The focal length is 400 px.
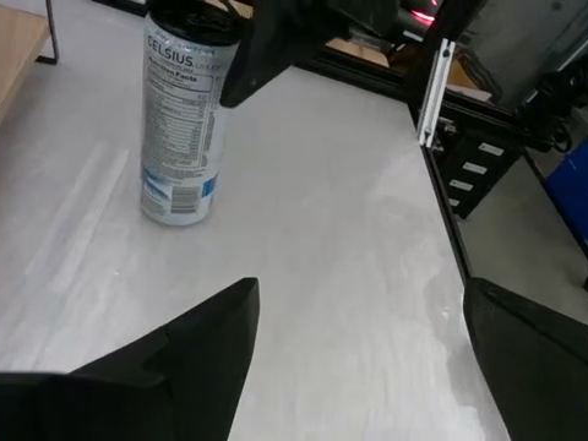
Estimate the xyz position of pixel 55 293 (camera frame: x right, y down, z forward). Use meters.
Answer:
(-0.150, 0.046, 0.260)

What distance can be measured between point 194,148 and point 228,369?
0.202 metres

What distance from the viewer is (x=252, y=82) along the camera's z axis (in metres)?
0.218

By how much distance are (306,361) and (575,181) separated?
2466mm

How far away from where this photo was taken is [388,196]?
0.430m

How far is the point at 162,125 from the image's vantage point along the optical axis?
0.250 metres

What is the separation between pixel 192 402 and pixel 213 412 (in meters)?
0.011

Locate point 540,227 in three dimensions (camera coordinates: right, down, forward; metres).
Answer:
(1.278, 0.035, 1.950)

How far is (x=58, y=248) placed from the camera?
0.281 meters

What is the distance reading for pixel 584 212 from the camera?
2.023 metres

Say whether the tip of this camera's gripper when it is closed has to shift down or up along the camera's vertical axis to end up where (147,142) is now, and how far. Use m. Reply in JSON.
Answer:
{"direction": "up", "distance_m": 0.071}

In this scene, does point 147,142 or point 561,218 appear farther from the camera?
point 561,218

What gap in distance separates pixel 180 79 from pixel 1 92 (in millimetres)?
168

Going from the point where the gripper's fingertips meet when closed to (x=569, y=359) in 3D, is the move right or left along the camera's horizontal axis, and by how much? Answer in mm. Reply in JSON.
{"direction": "right", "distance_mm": 28}

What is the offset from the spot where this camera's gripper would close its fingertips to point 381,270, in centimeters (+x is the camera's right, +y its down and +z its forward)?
(6.1, 2.5, 24.5)

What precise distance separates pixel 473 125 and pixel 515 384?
2.069 feet

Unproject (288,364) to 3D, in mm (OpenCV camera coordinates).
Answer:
(-3, 98, 269)

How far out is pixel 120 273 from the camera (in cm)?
28.1

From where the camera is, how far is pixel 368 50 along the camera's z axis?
0.688 m

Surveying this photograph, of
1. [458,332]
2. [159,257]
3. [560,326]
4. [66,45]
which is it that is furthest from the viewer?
[66,45]

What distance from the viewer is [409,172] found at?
0.476 m

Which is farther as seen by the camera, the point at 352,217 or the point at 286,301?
the point at 352,217

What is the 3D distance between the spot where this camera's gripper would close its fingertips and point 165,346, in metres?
0.057

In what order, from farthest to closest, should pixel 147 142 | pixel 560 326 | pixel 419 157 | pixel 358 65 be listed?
pixel 358 65 → pixel 419 157 → pixel 147 142 → pixel 560 326

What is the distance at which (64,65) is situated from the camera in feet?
1.373

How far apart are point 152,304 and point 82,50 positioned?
324mm
